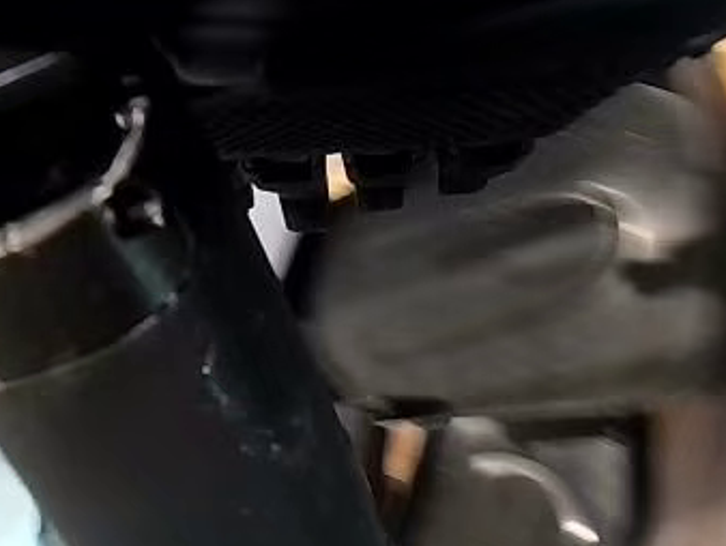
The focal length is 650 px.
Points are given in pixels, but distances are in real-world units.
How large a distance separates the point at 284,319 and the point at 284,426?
1.3cm

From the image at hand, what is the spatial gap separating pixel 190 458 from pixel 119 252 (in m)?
0.023

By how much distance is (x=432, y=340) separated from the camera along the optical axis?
0.999 ft

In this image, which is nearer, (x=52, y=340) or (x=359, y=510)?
(x=52, y=340)

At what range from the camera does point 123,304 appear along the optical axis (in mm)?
59

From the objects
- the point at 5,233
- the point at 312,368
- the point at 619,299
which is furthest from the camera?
the point at 619,299

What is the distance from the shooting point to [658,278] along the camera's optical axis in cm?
24.8

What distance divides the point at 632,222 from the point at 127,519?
0.751ft

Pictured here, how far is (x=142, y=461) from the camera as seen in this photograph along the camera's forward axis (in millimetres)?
64

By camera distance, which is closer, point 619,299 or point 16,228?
point 16,228

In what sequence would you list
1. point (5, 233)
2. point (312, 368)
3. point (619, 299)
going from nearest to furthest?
point (5, 233) → point (312, 368) → point (619, 299)

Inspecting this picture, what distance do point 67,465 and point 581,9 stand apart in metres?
0.063

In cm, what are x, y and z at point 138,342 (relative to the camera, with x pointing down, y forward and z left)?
(0.7, 6.1, 2.2)

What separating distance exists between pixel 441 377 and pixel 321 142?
0.799 feet

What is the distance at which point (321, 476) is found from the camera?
78 mm

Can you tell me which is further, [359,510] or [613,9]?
[359,510]

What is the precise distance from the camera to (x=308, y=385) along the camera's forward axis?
7.9 cm

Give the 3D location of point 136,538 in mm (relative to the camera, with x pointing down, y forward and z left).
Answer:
(29, 67, 25)

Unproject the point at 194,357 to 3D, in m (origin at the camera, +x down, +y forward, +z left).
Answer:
(0.008, 0.064, 0.017)

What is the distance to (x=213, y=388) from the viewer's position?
0.217ft

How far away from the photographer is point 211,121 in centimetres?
6.6

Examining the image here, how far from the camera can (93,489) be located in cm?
6.4
